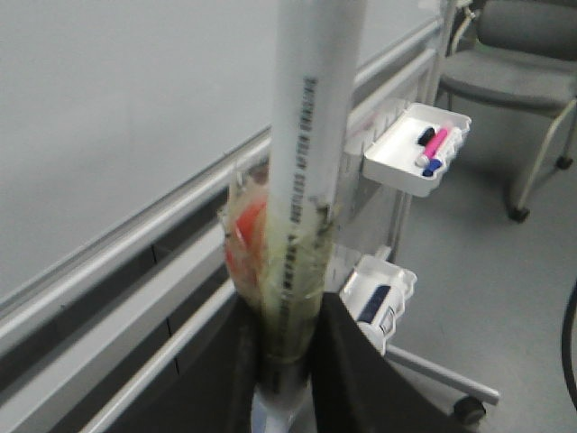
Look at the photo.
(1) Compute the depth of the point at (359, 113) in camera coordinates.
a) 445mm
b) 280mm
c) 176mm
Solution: a) 445mm
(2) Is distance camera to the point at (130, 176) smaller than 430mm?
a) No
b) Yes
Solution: b) Yes
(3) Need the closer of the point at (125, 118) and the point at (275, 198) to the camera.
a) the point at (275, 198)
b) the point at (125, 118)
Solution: a) the point at (275, 198)
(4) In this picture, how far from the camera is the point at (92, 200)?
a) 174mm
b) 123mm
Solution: a) 174mm
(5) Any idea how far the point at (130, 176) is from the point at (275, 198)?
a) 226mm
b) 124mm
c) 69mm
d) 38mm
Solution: b) 124mm
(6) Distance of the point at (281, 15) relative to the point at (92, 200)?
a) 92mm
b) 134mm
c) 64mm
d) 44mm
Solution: b) 134mm
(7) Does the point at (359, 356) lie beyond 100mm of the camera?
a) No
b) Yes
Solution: a) No
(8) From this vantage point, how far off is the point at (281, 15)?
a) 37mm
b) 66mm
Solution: b) 66mm
